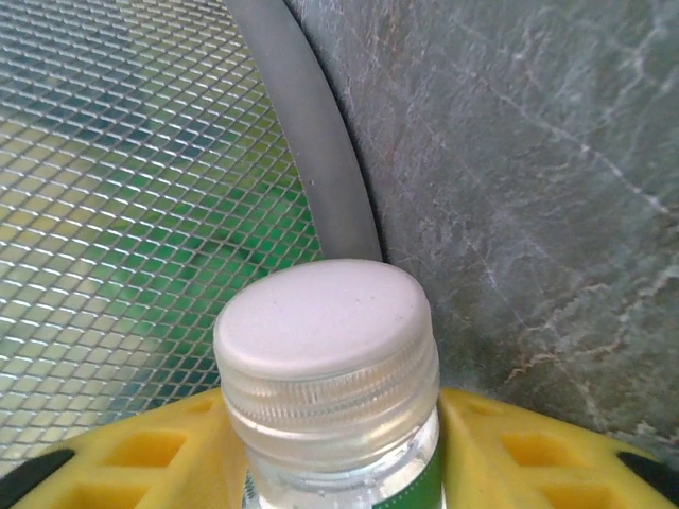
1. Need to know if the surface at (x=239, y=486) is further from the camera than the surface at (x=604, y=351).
yes
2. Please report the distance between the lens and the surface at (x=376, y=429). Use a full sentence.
The camera depth at the surface at (x=376, y=429) is 0.068 m.
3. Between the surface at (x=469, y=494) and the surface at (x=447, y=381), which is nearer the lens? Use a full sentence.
The surface at (x=447, y=381) and the surface at (x=469, y=494) differ in depth, and the closer of them is the surface at (x=469, y=494).
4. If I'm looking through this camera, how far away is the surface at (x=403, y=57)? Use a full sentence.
From the viewpoint of this photo, the surface at (x=403, y=57) is 0.083 m away.
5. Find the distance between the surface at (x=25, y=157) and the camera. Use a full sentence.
The surface at (x=25, y=157) sits 0.083 m from the camera.
